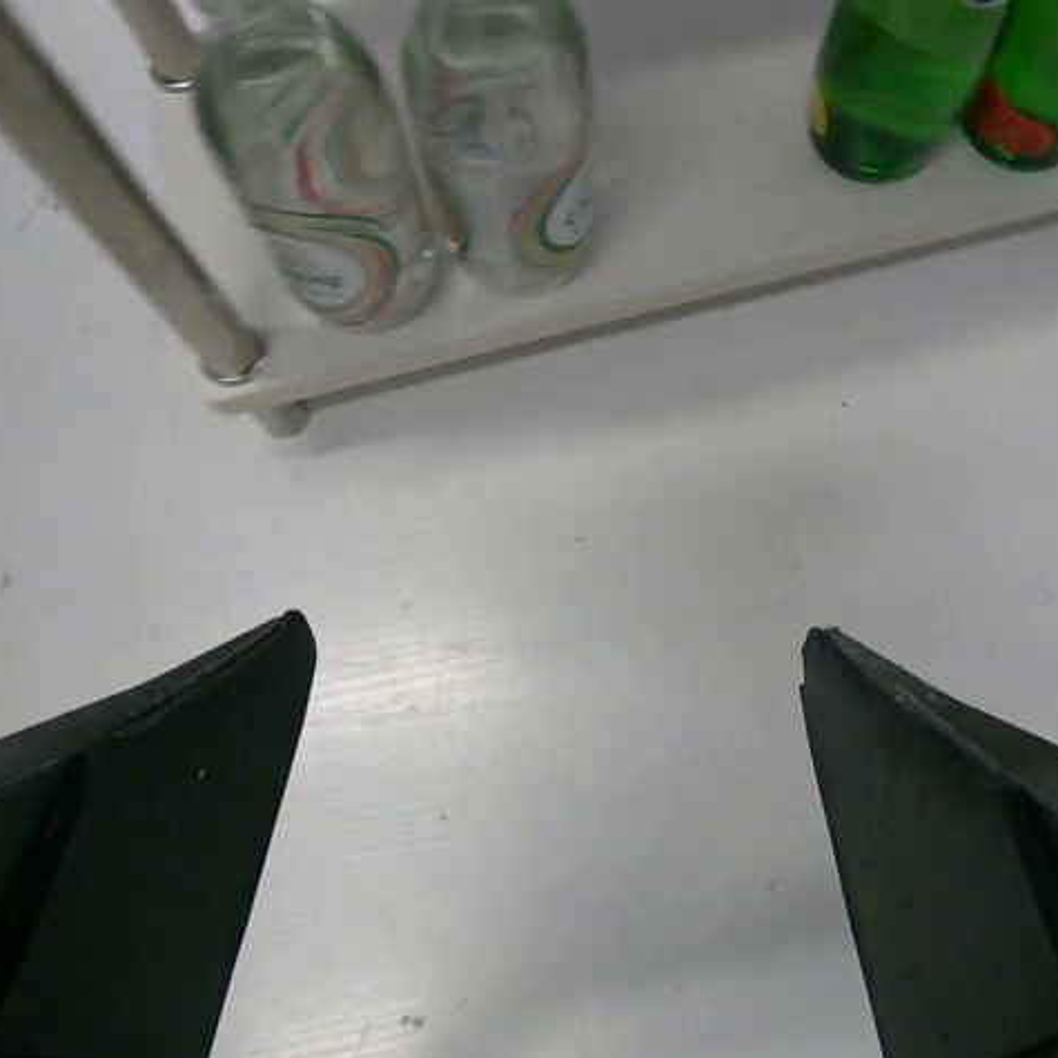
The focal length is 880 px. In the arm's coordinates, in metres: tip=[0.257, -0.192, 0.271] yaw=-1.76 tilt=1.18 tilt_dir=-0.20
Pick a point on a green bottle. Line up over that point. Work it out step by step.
Green bottle: pixel (900, 65)
Going straight down, the gripper lands at: (558, 744)
Gap right in the image ≈ 0.127 m
Gap up in the image ≈ 0.247 m
Image right, in the arm's axes = (cos(yaw), sin(yaw)) = (cos(-1.76), sin(-1.76)) = (-0.188, -0.982)
Image up, in the arm's axes = (-sin(yaw), cos(yaw)) = (0.982, -0.188)
Move = gap right × image right + gap up × image up = 0.127 × (-0.188, -0.982) + 0.247 × (0.982, -0.188) = (0.219, -0.171) m
Goal = tip + move = (0.257, -0.192) + (0.219, -0.171) = (0.476, -0.363) m
Distance to move = √(0.219² + (-0.171)²) = 0.278 m
Lined up before moving (within 0.02 m)? 0.278 ≥ 0.02, so no
